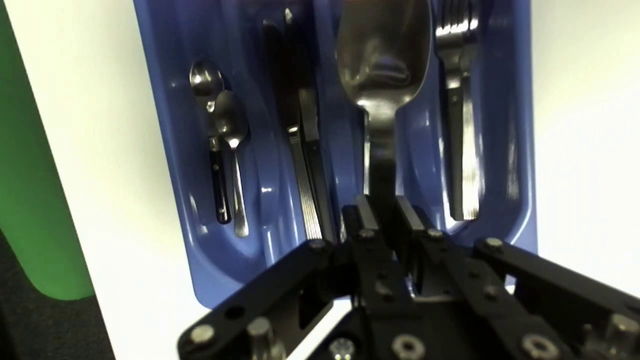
**Question:** Less than 20 centimeters between the lens and the black-handled spoon at column 213, row 135? (yes/no)
**Answer:** No.

**Question:** Okay, the all-metal spoon at column 235, row 159 versus the spot at pixel column 422, row 318: which one's closer to the camera?
**Answer:** The spot at pixel column 422, row 318.

**Question:** Find the depth of the spot at pixel column 577, row 60. A rough figure will do.
**Answer:** About 28 centimeters.

**Question:** How much more remote from the camera is the spot at pixel column 51, row 232 than the spot at pixel column 223, row 340? A rough figure will do.
**Answer:** About 29 centimeters.

**Question:** What's the range from the camera to the spot at pixel column 240, row 167? A rough figure will do.
**Answer:** About 30 centimeters.

**Question:** distance camera the spot at pixel column 274, row 228
A rough figure will do.
**Answer:** About 31 centimeters.

**Question:** Is the spot at pixel column 37, row 23 at less than 20 centimeters from the camera? (yes/no)
**Answer:** No.

**Question:** how far apart the all-metal spoon at column 235, row 159 and the spot at pixel column 274, row 228
A rough figure will do.
**Answer:** About 7 centimeters.

